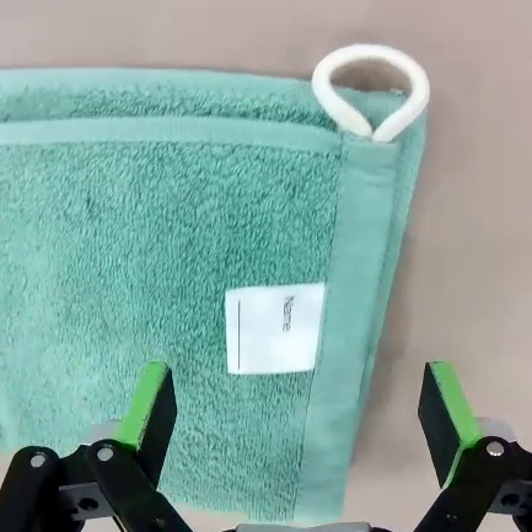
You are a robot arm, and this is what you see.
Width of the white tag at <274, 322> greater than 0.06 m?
nope

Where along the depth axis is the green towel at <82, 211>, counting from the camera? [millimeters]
about 138 mm

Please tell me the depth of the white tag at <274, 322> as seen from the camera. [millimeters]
about 146 mm

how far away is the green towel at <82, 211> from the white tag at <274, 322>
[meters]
about 0.074 m

